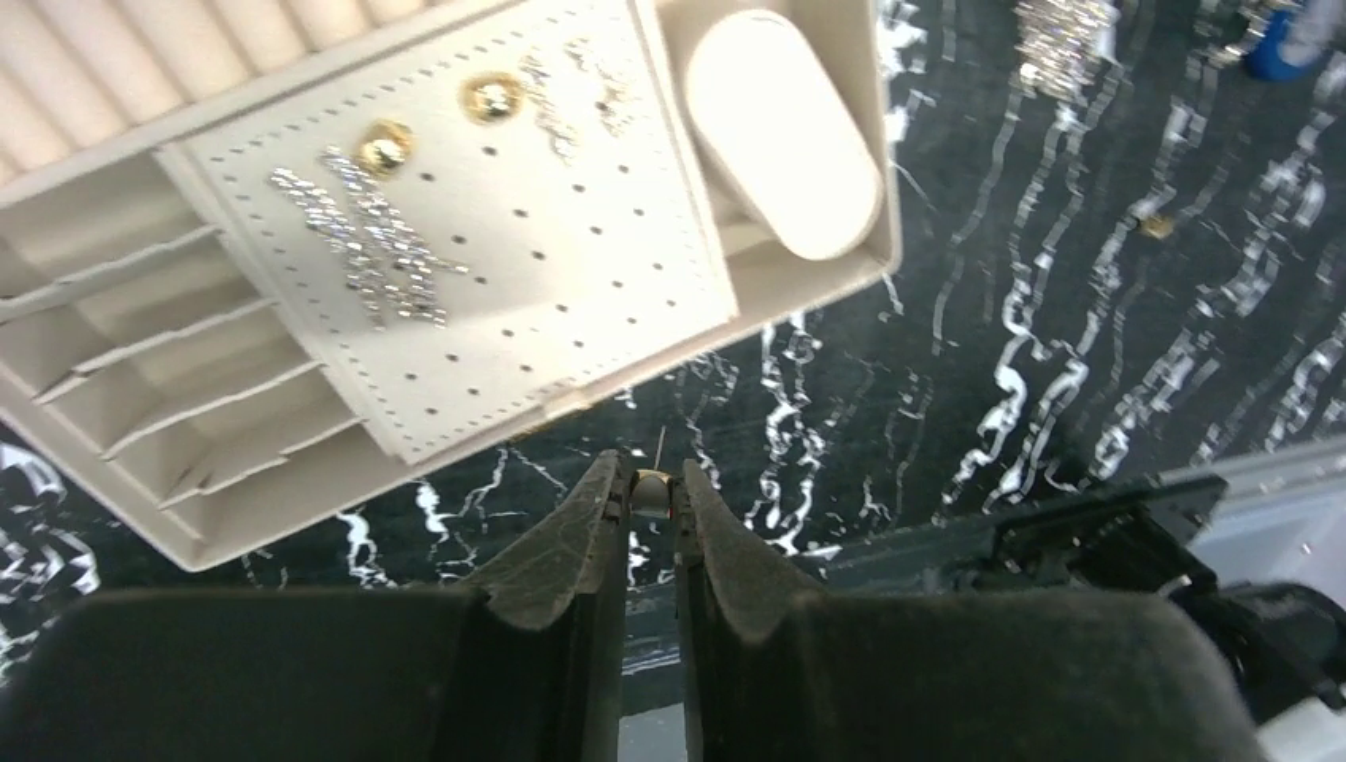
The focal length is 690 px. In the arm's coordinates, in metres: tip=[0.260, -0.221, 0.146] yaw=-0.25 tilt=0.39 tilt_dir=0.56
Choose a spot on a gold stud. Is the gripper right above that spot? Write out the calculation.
Gold stud: pixel (389, 143)
Where the gripper would land: (597, 341)
Error right in the image ~ -0.044 m
Error up in the image ~ 0.057 m
Image right, in the arm's axes = (cos(yaw), sin(yaw)) = (cos(-0.25), sin(-0.25)) = (0.969, -0.247)
Image up, in the arm's axes = (-sin(yaw), cos(yaw)) = (0.247, 0.969)
Move = error right * image right + error up * image up = -0.044 * (0.969, -0.247) + 0.057 * (0.247, 0.969) = (-0.029, 0.066) m
Goal = tip + move = (0.260, -0.221) + (-0.029, 0.066) = (0.231, -0.155) m
Length of the move = sqrt((-0.029)**2 + 0.066**2) = 0.072 m
Lined up (within 0.02 m)? 0.072 >= 0.02, so no
